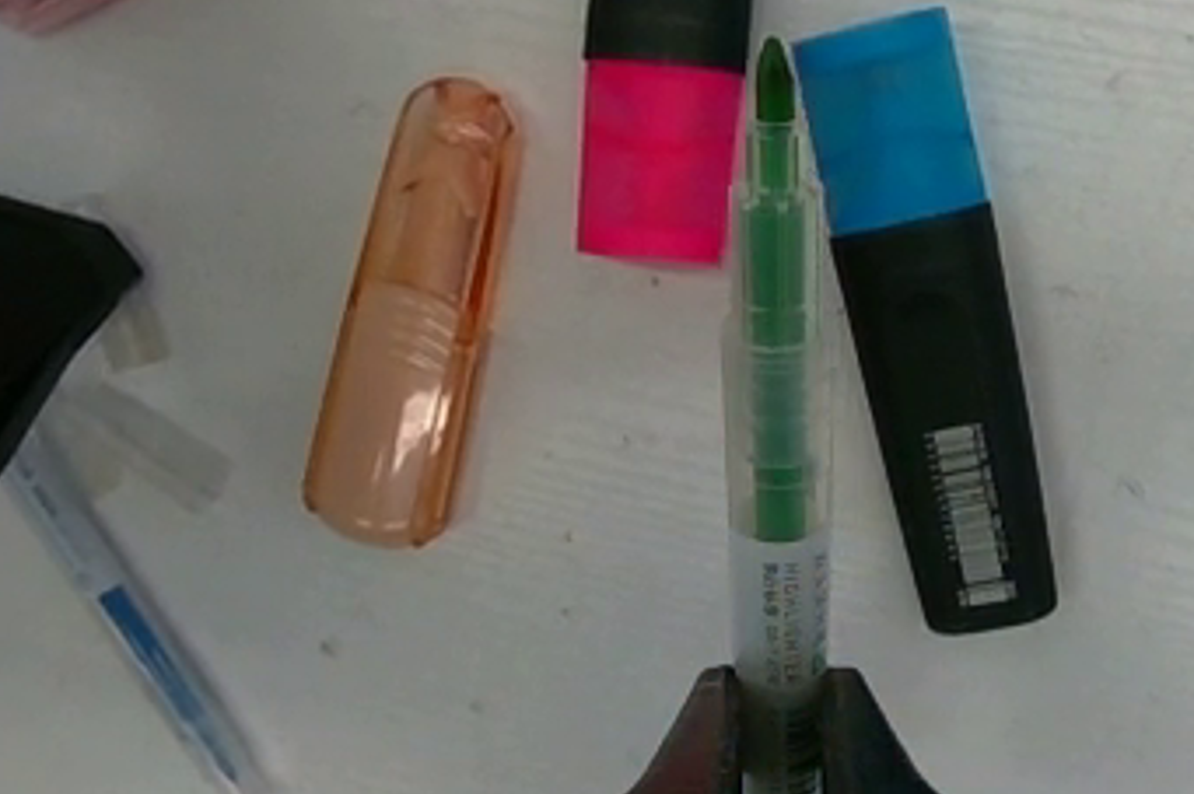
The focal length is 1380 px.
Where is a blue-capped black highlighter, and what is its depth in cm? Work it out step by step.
Location: (887, 103)
Edges: (871, 25), (991, 629)
Size in pixels = sqrt((991 - 871)^2 + (629 - 25)^2) = 616 px
True size: about 10.4 cm
Depth = focal length * true size / size in pixels = 1380 * 10.4 / 616 = 23.3 cm
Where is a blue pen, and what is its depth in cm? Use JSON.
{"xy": [47, 487], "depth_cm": 26.9}
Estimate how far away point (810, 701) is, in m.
0.136
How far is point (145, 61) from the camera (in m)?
0.251
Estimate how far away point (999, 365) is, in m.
0.232
